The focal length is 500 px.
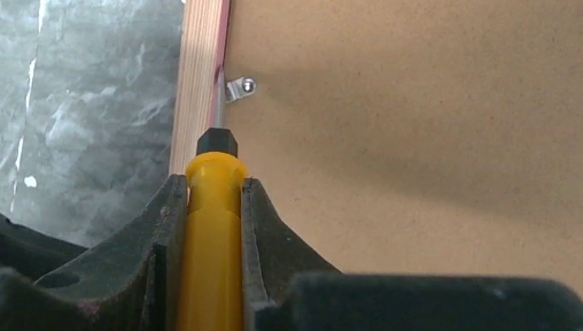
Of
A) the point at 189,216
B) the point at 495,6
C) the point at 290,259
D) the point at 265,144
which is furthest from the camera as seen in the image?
the point at 265,144

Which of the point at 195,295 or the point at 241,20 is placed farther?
the point at 241,20

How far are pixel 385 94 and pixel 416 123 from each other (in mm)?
16

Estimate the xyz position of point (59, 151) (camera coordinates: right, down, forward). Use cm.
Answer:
(-11.4, -0.7, 23.2)

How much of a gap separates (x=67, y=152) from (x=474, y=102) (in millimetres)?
182

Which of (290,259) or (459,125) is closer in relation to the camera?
(290,259)

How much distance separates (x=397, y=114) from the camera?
0.20 m

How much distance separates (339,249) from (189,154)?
0.07 metres

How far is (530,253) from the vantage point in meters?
0.20

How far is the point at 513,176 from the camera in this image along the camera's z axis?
0.20 m

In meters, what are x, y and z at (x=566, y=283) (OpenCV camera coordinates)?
(0.103, 0.044, 0.204)

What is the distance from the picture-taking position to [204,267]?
0.11 m

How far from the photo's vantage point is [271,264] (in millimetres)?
83

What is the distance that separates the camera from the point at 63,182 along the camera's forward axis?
236 mm

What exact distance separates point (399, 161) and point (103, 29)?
141 millimetres

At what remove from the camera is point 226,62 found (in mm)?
201

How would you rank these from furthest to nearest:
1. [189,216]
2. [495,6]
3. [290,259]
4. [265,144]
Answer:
[265,144] → [495,6] → [189,216] → [290,259]

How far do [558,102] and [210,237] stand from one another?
14.1 cm

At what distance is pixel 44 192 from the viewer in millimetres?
239

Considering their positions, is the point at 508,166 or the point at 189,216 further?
the point at 508,166

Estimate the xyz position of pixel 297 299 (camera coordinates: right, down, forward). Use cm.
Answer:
(0.0, 0.9, 3.5)

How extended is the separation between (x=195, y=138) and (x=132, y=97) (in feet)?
0.15

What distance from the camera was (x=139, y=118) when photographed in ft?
0.73
